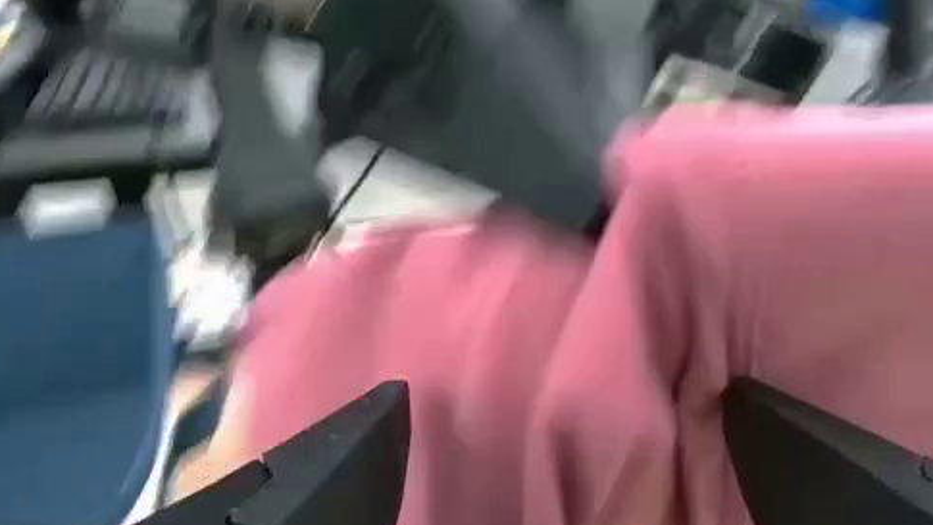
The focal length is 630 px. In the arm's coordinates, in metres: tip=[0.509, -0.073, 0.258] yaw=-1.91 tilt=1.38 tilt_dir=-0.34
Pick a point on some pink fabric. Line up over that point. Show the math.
Pink fabric: at (658, 362)
Where the gripper would land: (564, 399)
Offset right in the picture ≈ 0.013 m
Offset up in the picture ≈ -0.008 m (measured parallel to the ground, though from here the point appears above the landing spot)
Picture right, in the arm's axes = (cos(yaw), sin(yaw)) = (cos(-1.91), sin(-1.91)) = (-0.333, -0.943)
Picture up, in the arm's axes = (-sin(yaw), cos(yaw)) = (0.943, -0.333)
Move = offset right × picture right + offset up × picture up = 0.013 × (-0.333, -0.943) + (-0.008) × (0.943, -0.333) = (-0.012, -0.010) m
New position = tip + move = (0.509, -0.073) + (-0.012, -0.010) = (0.497, -0.083) m
Length of the move = √((-0.012)² + (-0.010)²) = 0.016 m
Already lined up (within 0.02 m)? 0.016 < 0.02, so yes
